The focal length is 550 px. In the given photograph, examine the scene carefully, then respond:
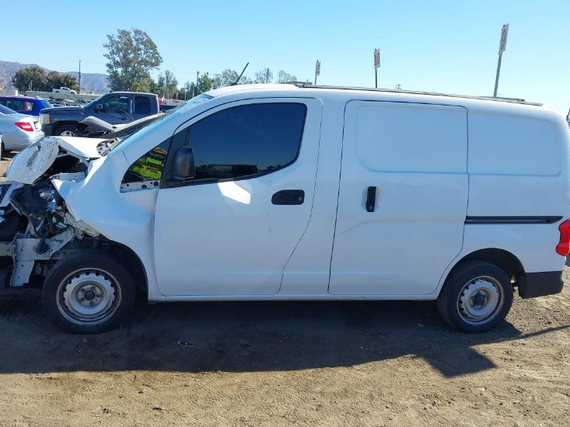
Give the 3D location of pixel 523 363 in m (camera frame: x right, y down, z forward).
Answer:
(2.04, 1.28, 4.71)

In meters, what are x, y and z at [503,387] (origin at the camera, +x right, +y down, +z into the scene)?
(1.68, 1.34, 4.25)

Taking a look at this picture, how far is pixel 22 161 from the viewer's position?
198 inches

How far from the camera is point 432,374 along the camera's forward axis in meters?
4.35

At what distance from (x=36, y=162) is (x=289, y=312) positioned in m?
2.76

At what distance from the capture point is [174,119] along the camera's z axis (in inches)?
177

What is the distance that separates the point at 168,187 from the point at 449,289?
270 centimetres

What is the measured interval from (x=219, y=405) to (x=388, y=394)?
1.23 m

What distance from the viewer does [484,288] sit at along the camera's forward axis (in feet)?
16.9

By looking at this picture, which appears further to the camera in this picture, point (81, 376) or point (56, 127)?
point (56, 127)

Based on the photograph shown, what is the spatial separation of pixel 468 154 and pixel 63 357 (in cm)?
377

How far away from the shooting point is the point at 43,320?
4.79 meters

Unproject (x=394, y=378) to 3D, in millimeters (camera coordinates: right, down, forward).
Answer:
(846, 1276, 4248)

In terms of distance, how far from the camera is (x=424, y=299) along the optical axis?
16.6 ft

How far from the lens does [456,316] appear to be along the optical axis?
5124 millimetres

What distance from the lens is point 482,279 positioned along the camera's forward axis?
5.13 meters

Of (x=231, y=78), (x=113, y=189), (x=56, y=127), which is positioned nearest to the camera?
(x=113, y=189)

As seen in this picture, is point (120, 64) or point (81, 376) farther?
point (120, 64)

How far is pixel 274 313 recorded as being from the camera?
5.35 metres

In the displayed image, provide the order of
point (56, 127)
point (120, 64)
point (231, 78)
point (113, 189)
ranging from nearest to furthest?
point (113, 189), point (56, 127), point (231, 78), point (120, 64)

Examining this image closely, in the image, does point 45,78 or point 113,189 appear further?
point 45,78

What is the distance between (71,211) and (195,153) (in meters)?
1.07

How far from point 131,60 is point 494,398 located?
7018cm
